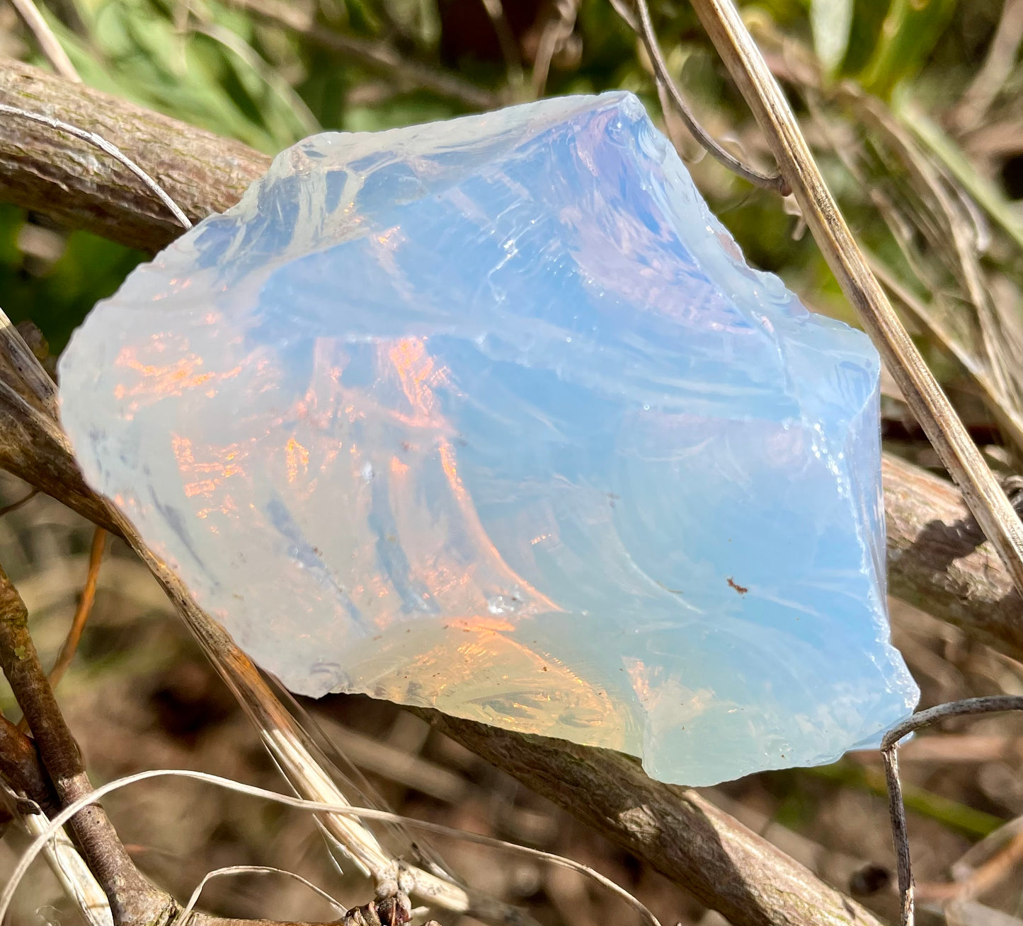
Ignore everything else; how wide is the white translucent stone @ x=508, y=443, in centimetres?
It measures about 5.0 cm.
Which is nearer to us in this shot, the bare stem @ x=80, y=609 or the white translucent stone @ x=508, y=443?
The white translucent stone, it seems.
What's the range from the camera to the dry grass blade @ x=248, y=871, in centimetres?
Estimated at 13.0 cm.
